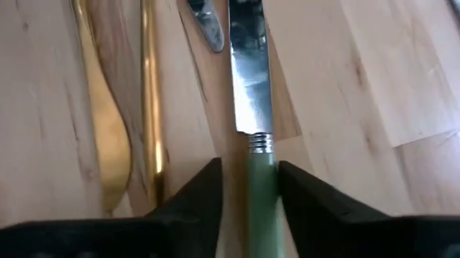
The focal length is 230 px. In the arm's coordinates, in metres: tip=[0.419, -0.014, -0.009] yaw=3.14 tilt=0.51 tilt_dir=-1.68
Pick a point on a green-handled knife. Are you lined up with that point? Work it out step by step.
Green-handled knife: at (251, 122)
Spot straight below the gripper: (256, 168)
Error right in the picture ≈ -0.003 m
Error up in the picture ≈ 0.020 m
Picture right, in the arm's axes = (cos(yaw), sin(yaw)) = (cos(3.14), sin(3.14)) = (-1.000, 0.002)
Picture up, in the arm's axes = (-sin(yaw), cos(yaw)) = (-0.002, -1.000)
Move = error right × picture right + error up × picture up = -0.003 × (-1.000, 0.002) + 0.020 × (-0.002, -1.000) = (0.003, -0.020) m
New position = tip + move = (0.419, -0.014) + (0.003, -0.020) = (0.422, -0.034) m
Distance to move = √(0.003² + (-0.020)²) = 0.02022 m
Lined up (within 0.02 m)? 0.02022 ≥ 0.02, so no
